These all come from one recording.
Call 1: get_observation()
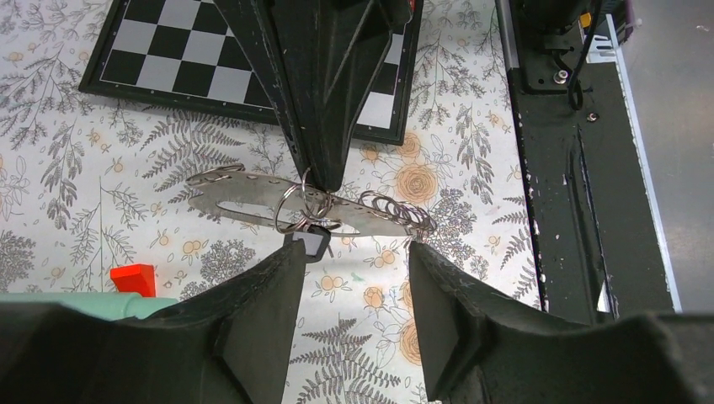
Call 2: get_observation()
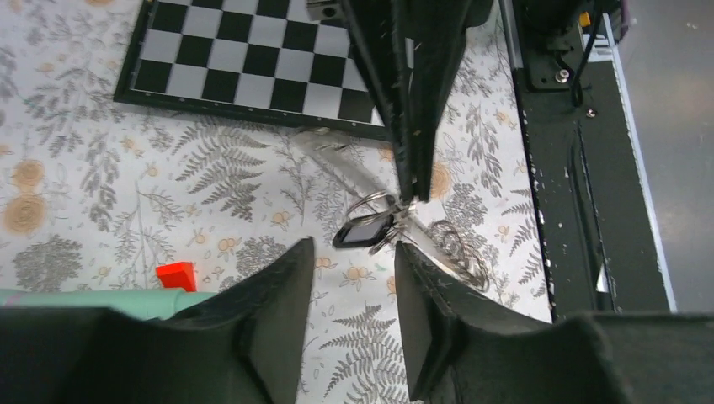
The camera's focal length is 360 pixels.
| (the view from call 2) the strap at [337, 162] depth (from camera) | 385 mm |
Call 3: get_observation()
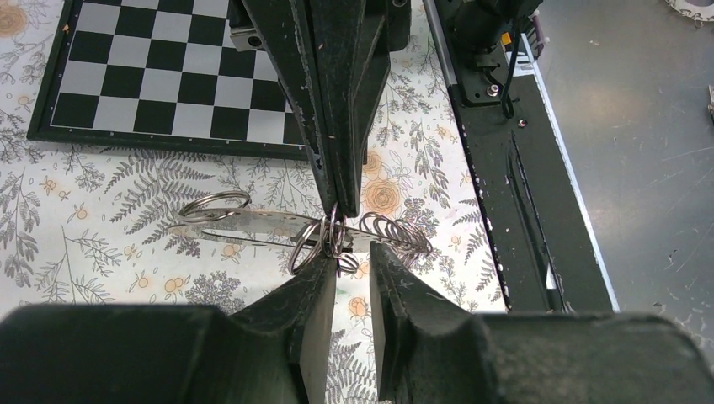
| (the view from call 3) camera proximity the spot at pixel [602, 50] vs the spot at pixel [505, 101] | the spot at pixel [505, 101] |
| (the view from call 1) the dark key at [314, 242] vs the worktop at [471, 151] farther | the worktop |
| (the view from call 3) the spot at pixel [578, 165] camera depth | 440 mm |
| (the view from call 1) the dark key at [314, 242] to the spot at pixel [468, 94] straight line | 295 mm |
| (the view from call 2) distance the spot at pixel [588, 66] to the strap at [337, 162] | 317 mm |
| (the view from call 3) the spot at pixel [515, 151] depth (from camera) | 430 mm |
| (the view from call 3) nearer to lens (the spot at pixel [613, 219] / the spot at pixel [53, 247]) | the spot at pixel [53, 247] |
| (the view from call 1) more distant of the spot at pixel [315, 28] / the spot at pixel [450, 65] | the spot at pixel [450, 65] |
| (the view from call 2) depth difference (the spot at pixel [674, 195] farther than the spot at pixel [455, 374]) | 334 mm |
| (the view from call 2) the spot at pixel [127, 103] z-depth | 367 mm |
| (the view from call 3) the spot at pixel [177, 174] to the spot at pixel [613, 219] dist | 492 mm |
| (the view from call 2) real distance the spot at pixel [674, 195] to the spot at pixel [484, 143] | 217 mm |
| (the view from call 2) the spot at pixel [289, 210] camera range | 372 mm |
